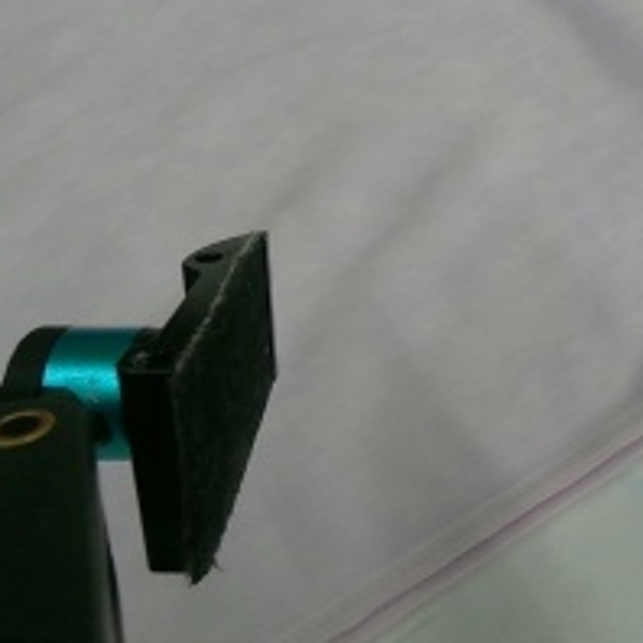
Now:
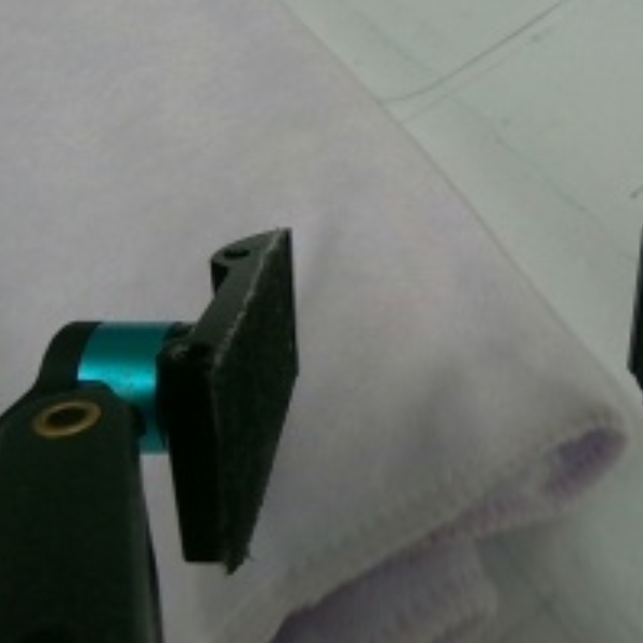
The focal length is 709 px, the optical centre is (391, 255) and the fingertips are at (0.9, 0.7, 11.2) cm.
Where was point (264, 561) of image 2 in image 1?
[234, 570]
